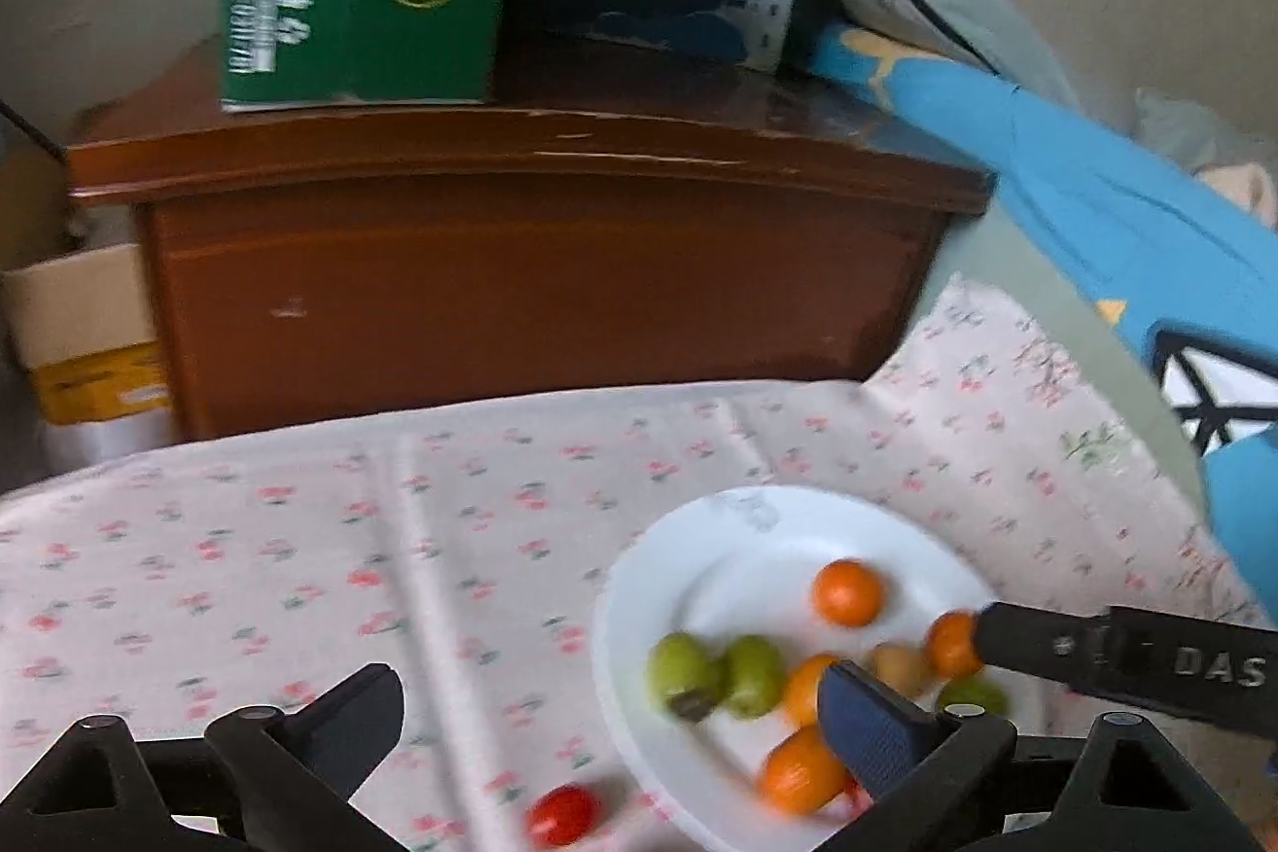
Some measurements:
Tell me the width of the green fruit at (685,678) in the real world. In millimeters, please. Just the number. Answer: 31
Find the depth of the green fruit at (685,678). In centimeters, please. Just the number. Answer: 25.1
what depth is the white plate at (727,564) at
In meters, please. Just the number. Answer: 0.328
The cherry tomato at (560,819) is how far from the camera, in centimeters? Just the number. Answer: 22.4
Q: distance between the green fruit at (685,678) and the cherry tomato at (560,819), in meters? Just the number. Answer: 0.066
